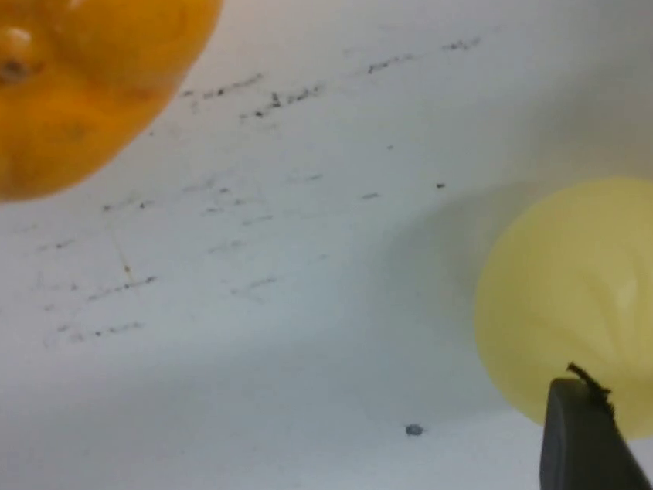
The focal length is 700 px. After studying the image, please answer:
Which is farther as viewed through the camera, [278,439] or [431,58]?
[278,439]

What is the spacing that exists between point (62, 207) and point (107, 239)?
0.039 ft

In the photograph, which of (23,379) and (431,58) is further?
(23,379)

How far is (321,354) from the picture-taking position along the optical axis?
0.166m

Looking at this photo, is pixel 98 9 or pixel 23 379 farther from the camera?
pixel 23 379

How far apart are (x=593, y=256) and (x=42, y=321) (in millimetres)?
127

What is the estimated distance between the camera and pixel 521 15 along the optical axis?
138 mm

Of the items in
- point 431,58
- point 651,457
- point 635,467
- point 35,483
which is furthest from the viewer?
point 35,483

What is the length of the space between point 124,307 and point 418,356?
70 millimetres

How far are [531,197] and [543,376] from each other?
0.144 feet

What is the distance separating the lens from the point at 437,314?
15.9 centimetres

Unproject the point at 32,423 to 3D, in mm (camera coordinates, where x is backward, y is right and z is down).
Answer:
(-182, -73, 45)

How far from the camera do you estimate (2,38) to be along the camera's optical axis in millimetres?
95

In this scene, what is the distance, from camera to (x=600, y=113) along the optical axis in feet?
0.465

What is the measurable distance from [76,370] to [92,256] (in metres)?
0.030

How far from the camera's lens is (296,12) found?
0.474ft

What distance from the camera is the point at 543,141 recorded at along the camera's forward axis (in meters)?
0.145

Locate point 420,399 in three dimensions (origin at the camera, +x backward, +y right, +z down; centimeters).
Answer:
(-16.7, 2.3, 3.7)

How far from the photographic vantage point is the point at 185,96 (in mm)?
152

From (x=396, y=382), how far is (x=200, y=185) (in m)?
0.064

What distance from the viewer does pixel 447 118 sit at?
0.146 meters

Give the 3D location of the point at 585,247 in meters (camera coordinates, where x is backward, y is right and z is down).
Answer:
(-0.119, 0.045, 0.000)

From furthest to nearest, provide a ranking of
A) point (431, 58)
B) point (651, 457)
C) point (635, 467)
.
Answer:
1. point (651, 457)
2. point (431, 58)
3. point (635, 467)
